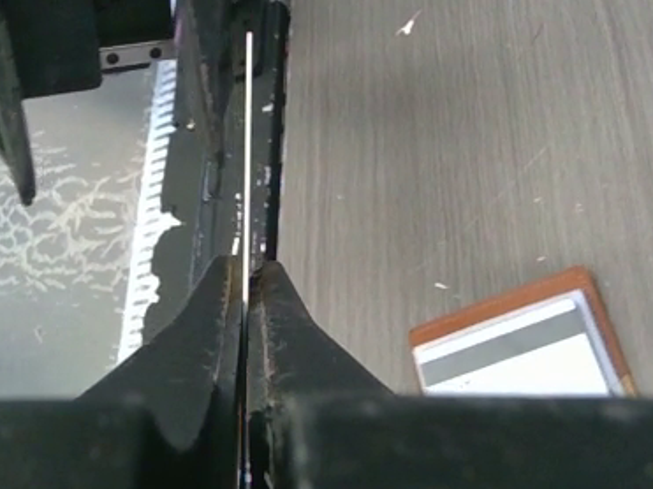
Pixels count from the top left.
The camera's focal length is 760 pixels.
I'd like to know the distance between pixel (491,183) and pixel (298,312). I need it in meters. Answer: Estimated: 0.356 meters.
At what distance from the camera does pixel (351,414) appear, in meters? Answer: Pixel (351,414) sits about 0.034 meters away.
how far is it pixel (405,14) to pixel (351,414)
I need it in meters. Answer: It comes to 0.526 meters.
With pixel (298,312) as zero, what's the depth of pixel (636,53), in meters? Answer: About 0.319 meters.
